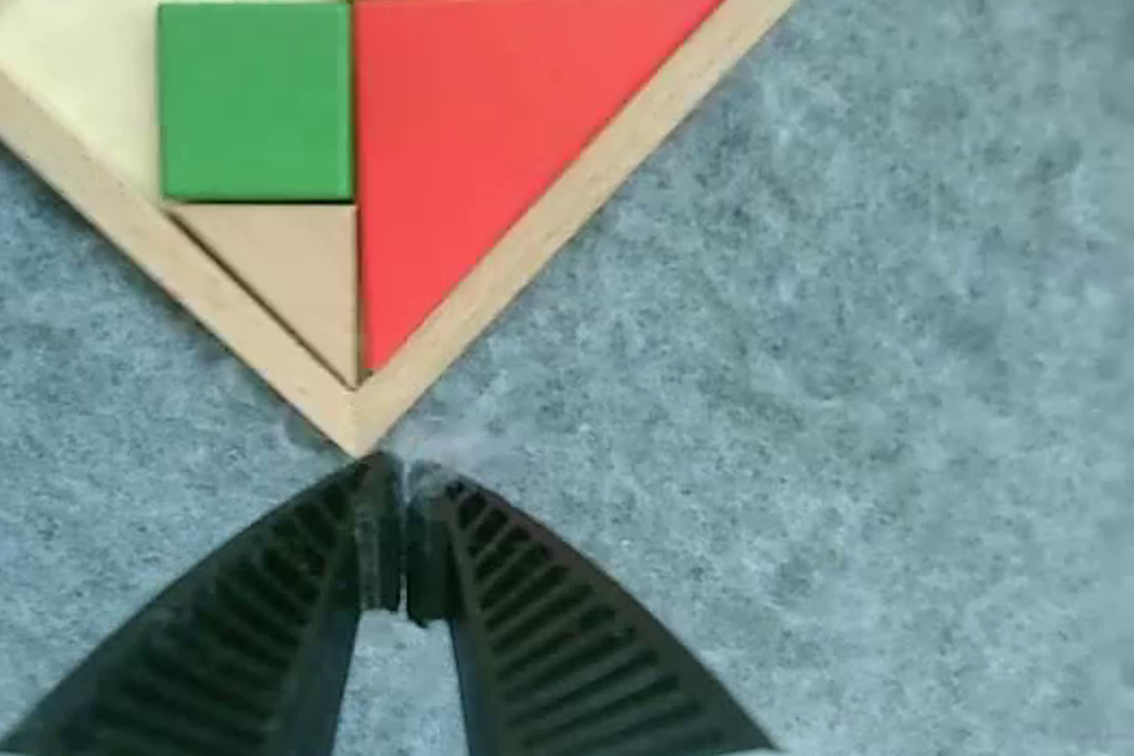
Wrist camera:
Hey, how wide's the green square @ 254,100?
My estimate is 35 millimetres.
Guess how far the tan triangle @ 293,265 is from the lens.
Around 183 millimetres.
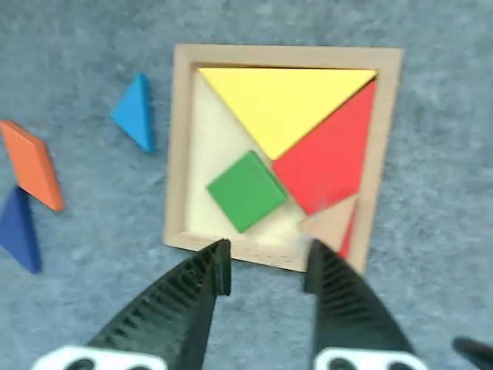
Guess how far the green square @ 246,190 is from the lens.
Around 197 millimetres.
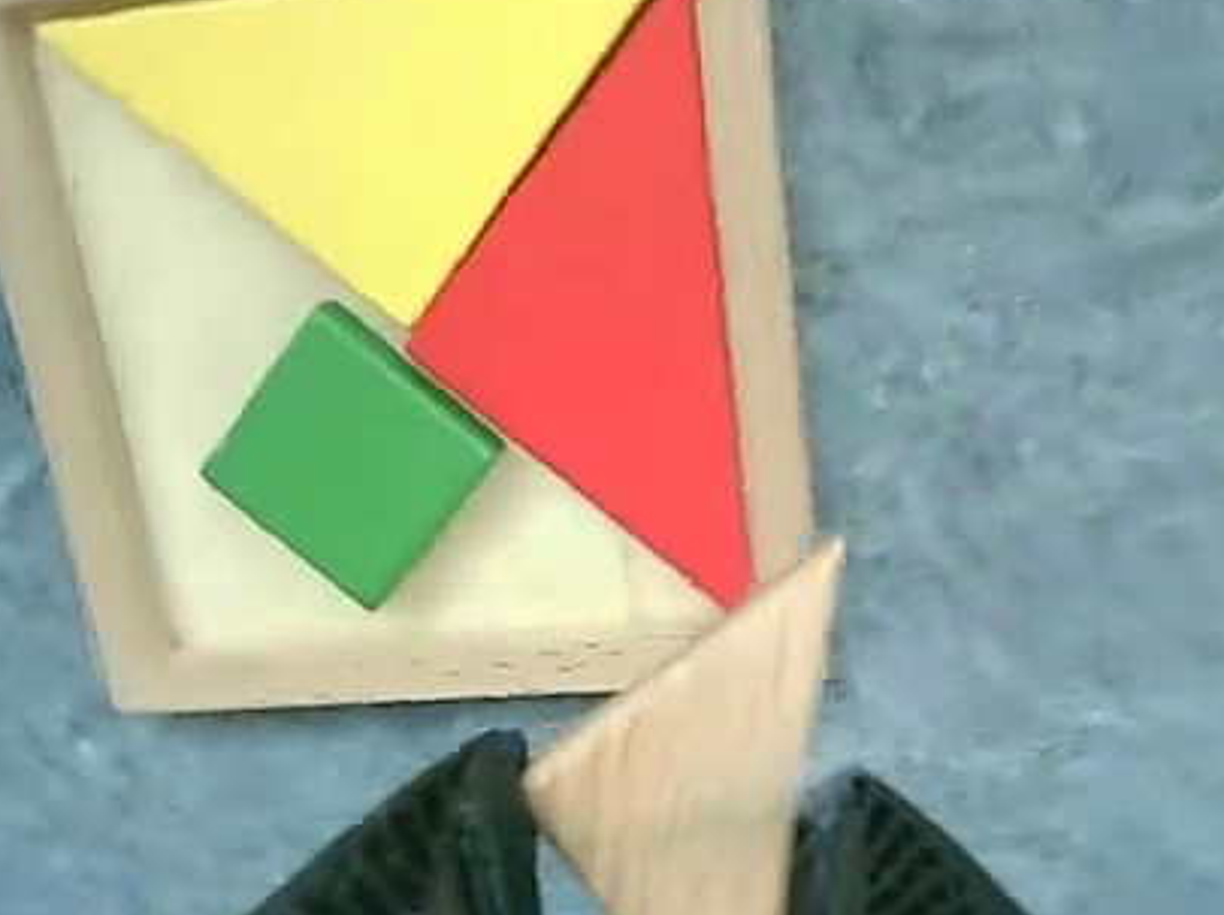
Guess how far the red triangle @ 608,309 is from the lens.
Around 201 millimetres.
